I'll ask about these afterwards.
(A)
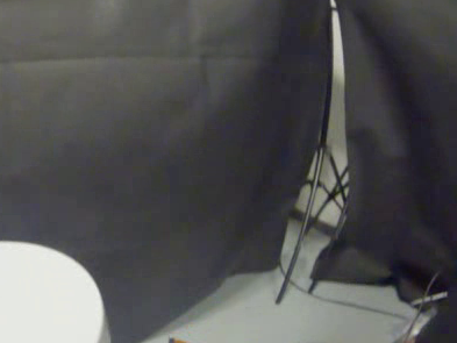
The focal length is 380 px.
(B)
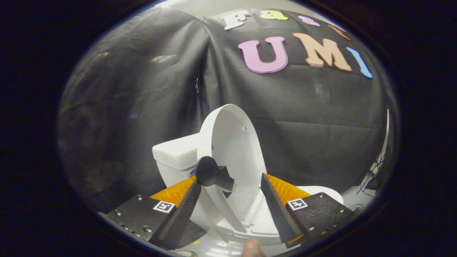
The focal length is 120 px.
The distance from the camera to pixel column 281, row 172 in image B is 63.9 cm.
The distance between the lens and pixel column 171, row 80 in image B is 47.9 cm.
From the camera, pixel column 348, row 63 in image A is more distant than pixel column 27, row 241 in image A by 20.3 cm.
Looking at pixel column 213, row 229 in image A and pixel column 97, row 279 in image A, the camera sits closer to pixel column 97, row 279 in image A.
